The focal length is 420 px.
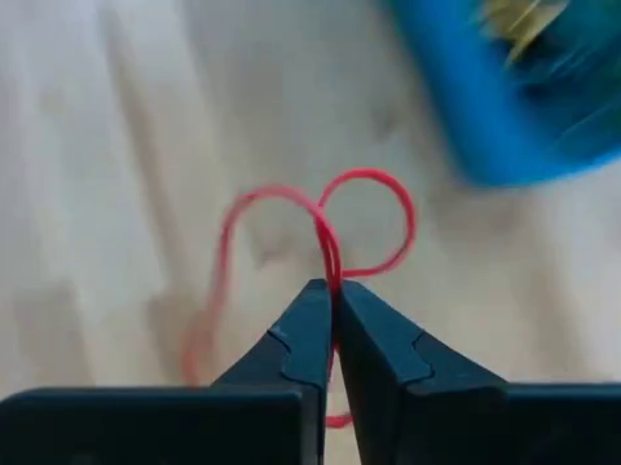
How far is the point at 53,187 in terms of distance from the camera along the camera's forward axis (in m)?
0.198

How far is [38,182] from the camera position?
0.649 feet

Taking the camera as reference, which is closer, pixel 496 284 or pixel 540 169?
pixel 540 169

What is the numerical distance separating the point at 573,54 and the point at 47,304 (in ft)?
0.916

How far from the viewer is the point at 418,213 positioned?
8.36 inches

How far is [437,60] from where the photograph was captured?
198 millimetres

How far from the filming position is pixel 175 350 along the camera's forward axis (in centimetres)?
19.4

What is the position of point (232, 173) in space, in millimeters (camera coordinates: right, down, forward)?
(-39, -29, 206)

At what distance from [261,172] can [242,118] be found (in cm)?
2.9

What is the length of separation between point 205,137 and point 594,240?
0.205 m

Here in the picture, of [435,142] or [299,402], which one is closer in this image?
[299,402]

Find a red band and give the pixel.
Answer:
[329,239]

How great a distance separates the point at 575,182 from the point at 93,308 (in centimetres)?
24.8

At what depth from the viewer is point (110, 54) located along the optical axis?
0.683ft

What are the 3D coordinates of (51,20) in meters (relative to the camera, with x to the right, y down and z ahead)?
(-0.131, -0.107, 0.208)

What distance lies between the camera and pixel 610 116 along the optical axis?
22.1cm

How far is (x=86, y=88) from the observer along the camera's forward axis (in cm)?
20.5
